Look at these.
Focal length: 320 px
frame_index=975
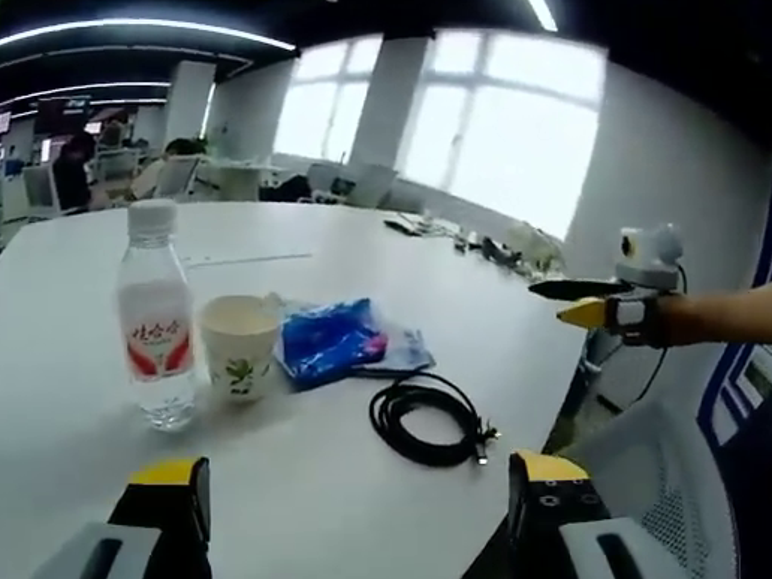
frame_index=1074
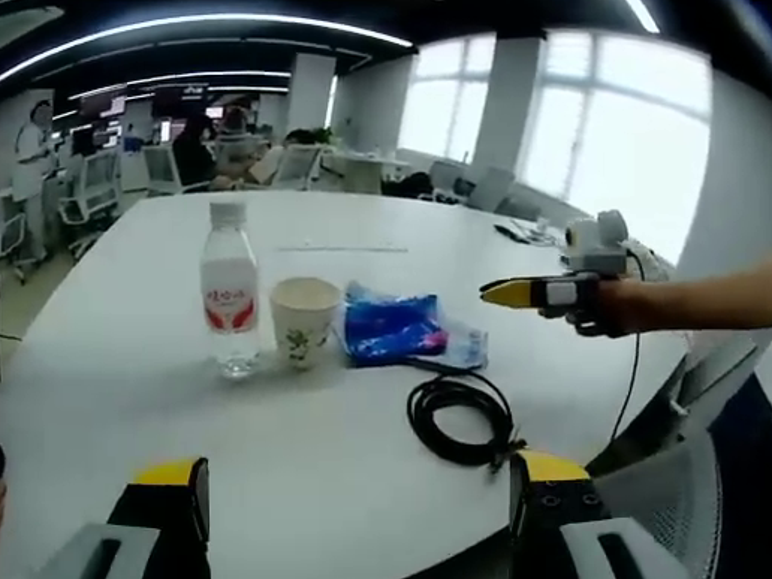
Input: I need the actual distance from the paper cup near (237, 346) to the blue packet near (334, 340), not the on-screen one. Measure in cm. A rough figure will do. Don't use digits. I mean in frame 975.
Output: Fourteen centimetres
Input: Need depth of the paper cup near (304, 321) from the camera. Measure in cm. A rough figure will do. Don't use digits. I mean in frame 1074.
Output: Thirty centimetres
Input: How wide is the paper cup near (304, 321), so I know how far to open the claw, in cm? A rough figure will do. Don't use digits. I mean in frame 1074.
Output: Six centimetres
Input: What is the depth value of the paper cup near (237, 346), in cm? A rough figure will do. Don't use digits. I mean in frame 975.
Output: Twenty-four centimetres
